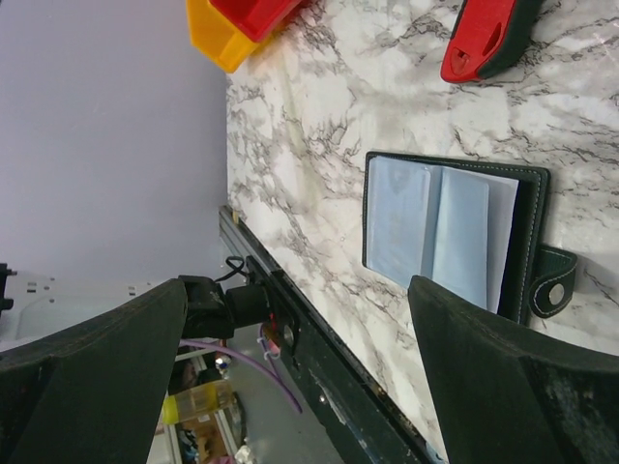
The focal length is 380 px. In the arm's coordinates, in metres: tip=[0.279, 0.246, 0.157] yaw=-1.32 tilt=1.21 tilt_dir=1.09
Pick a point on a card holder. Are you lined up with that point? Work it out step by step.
Card holder: pixel (548, 263)
Where the gripper would land if it went straight down: (507, 246)
Error right in the picture ≈ 0.016 m
Error up in the picture ≈ -0.007 m
Picture right, in the arm's axes = (cos(yaw), sin(yaw)) = (cos(-1.32), sin(-1.32)) = (0.248, -0.969)
Picture up, in the arm's axes = (-sin(yaw), cos(yaw)) = (0.969, 0.248)
Move = error right × picture right + error up × picture up = 0.016 × (0.248, -0.969) + (-0.007) × (0.969, 0.248) = (-0.003, -0.017) m
Target = tip + move = (0.279, 0.246) + (-0.003, -0.017) = (0.276, 0.229) m
Distance to move = √((-0.003)² + (-0.017)²) = 0.017 m
Lined up (within 0.02 m)? 0.017 < 0.02, so yes
